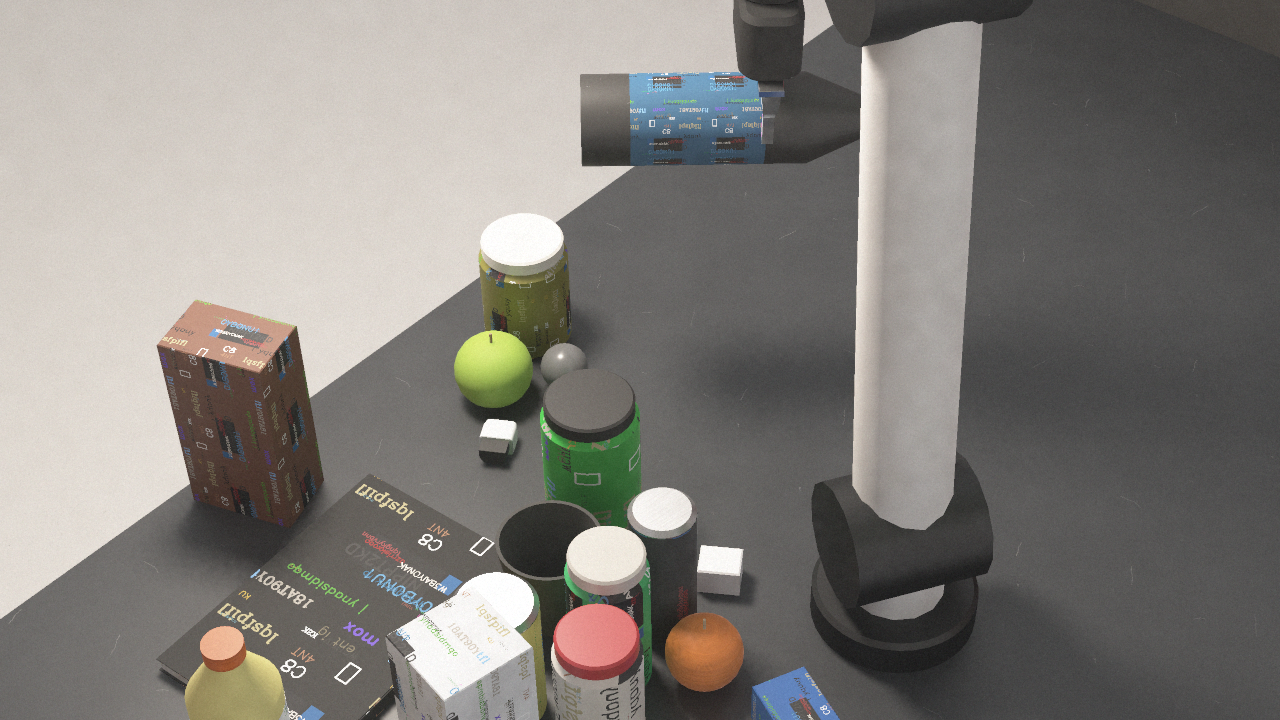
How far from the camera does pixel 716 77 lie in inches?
64.57

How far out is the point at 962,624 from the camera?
5.122 ft

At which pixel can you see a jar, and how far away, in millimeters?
[526, 281], 1775 millimeters

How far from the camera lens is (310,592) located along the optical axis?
1621mm

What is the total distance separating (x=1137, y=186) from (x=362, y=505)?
2.808ft

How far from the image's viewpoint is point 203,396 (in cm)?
161.8

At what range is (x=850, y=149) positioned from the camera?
2071 mm

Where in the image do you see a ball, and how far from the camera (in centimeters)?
(562, 361), 178.2 centimeters

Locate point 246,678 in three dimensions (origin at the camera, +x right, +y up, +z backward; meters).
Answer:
(-0.273, -0.221, -1.392)

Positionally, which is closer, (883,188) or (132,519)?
(883,188)

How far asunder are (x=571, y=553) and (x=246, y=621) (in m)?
0.297

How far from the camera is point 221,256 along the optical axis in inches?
116.96

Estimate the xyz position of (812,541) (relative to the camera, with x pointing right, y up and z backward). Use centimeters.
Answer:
(14.4, -15.1, -167.2)

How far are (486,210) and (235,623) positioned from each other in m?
1.509

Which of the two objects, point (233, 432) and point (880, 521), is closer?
point (880, 521)

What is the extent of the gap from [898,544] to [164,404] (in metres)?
1.502

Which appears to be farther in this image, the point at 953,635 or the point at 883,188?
the point at 953,635

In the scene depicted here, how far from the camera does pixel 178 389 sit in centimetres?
162.5

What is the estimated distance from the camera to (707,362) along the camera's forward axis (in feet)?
6.024
